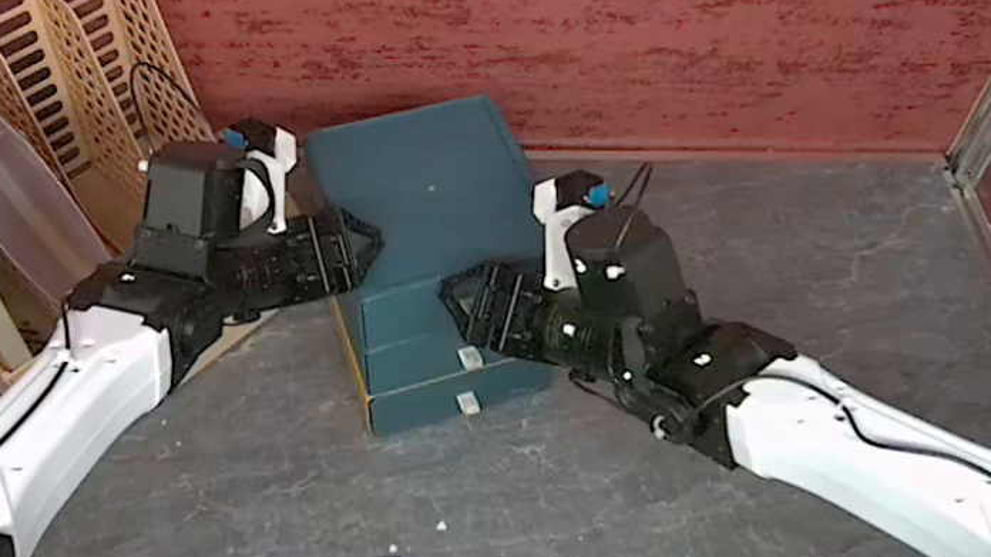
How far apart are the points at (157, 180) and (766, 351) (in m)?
0.400
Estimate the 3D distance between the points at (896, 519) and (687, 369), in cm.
14.4
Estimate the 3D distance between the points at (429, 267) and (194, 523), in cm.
33.4
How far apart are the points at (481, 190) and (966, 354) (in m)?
0.557
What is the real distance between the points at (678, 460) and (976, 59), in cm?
59.4
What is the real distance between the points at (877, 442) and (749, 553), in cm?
42.4
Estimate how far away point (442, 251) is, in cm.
84.8
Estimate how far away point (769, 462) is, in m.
0.600
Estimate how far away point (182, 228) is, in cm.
67.3
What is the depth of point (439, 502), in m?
0.957
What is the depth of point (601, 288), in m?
0.642
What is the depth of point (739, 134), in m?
1.257
